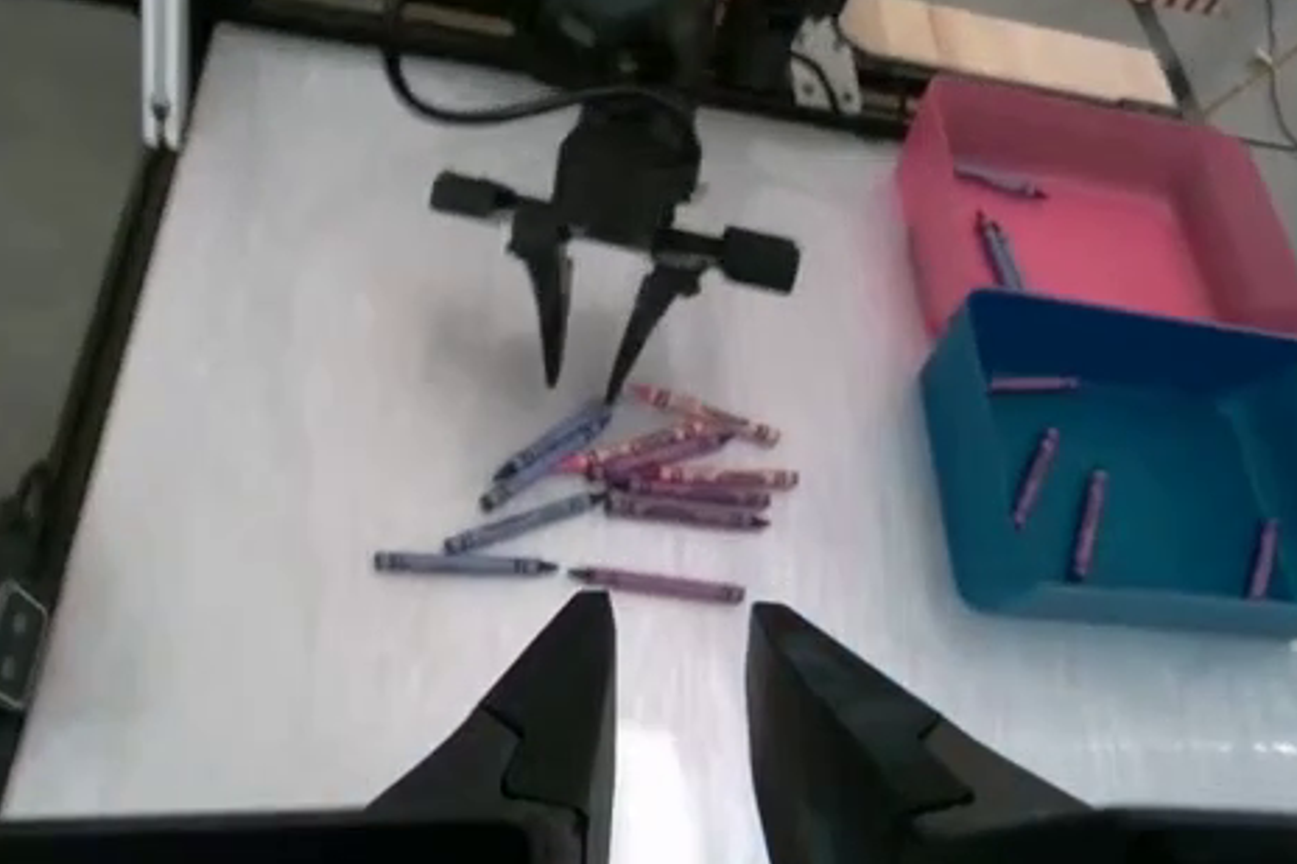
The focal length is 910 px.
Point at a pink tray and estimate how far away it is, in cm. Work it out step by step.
Location: (1153, 236)
Edge pixels: (903, 204), (1272, 210)
Size in pixels = sqrt((1272 - 903)^2 + (210 - 204)^2) = 369 px
True size ≈ 26.6 cm
Distance from the camera = focal length * true size / size in pixels = 910 * 26.6 / 369 = 65.6 cm
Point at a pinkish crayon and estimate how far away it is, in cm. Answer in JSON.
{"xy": [1041, 465], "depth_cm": 55.4}
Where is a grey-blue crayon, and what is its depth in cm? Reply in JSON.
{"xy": [563, 510], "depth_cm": 47.6}
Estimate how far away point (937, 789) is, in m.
0.06
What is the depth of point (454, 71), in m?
0.61
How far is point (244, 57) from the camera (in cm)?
57.5
